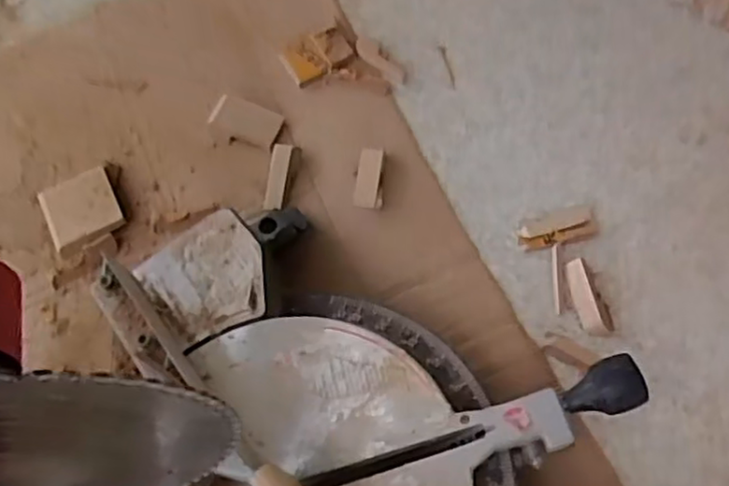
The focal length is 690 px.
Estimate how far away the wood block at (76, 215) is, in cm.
66.1
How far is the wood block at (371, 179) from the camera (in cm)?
65.8
